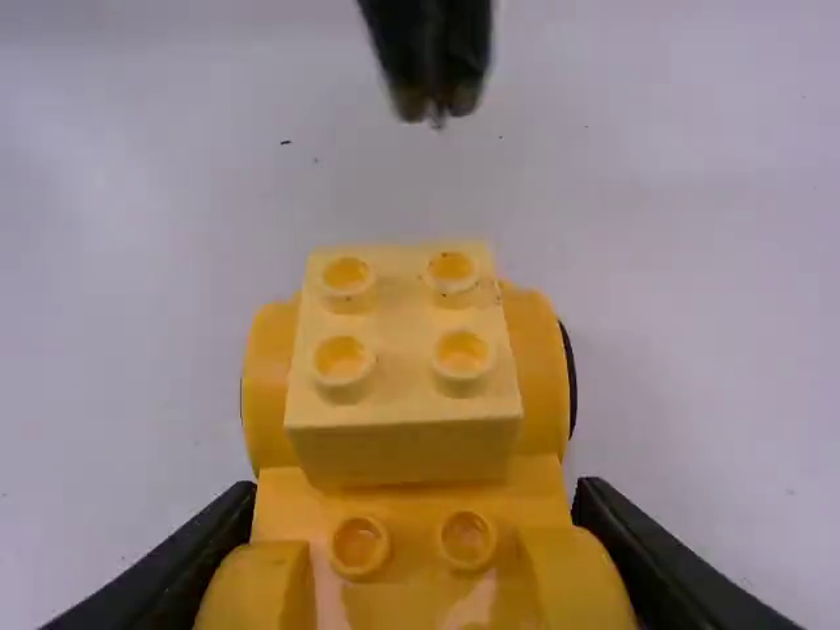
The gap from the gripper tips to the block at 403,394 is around 4 centimetres.
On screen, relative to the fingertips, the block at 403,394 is higher.
